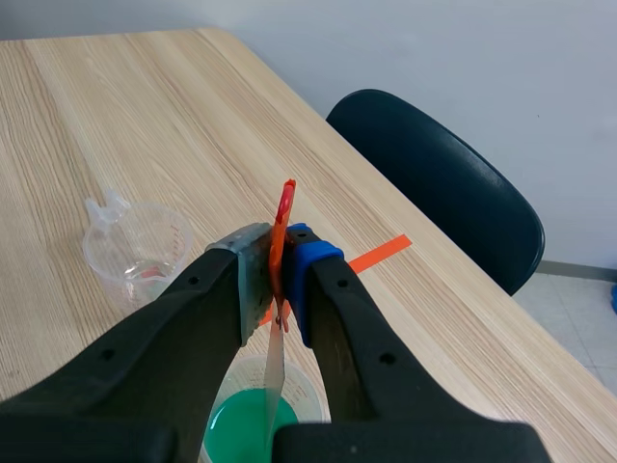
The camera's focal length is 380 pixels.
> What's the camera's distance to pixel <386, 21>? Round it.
84 centimeters
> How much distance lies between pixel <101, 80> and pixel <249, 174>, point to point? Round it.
32 centimeters
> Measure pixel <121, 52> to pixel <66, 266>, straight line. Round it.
48 centimeters
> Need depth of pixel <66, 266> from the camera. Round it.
41 centimeters
